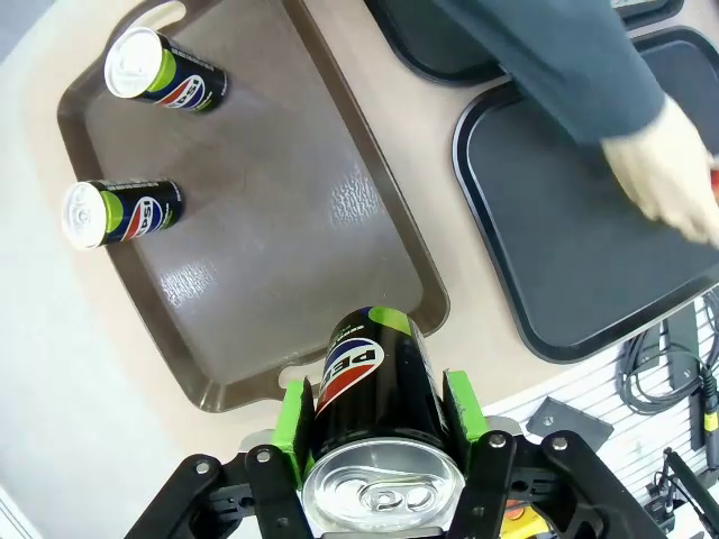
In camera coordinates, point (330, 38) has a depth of thirty-two centimetres.
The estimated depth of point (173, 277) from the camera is thirty-nine centimetres.
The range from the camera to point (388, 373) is fourteen centimetres.
